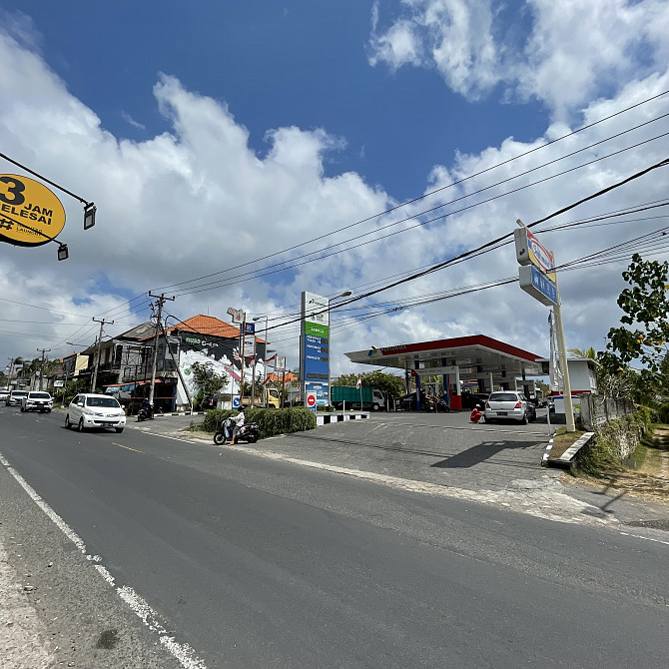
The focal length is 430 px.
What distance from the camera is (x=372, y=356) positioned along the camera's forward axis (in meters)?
37.0

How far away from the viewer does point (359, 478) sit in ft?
31.4

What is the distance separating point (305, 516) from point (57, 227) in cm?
766

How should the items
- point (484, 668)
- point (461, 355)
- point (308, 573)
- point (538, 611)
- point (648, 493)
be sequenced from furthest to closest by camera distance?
point (461, 355) > point (648, 493) > point (308, 573) > point (538, 611) > point (484, 668)

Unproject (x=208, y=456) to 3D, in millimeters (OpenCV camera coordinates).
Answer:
(-3653, 3538, 12391)

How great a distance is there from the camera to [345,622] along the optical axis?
128 inches

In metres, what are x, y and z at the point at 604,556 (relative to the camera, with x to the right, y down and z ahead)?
(3.01, 2.47, 4.77)

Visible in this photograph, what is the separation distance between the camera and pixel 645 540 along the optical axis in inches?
215

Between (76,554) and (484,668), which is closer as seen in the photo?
(484,668)

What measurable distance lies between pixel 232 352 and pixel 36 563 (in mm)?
38994

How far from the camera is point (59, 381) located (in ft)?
210

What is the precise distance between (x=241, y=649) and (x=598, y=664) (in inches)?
91.3

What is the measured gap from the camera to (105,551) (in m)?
4.73

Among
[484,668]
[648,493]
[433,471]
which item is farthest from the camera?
[433,471]

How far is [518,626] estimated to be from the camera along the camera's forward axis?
3.20 m

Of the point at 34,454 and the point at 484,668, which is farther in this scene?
the point at 34,454

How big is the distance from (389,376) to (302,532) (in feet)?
158

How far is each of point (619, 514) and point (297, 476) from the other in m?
5.93

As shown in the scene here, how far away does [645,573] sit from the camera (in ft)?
14.1

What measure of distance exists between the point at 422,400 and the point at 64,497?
3153 cm

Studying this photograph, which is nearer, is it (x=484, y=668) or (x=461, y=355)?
(x=484, y=668)

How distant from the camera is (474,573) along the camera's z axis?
4.19m

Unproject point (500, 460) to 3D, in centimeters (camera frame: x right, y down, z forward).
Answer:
(420, 319, 1083)
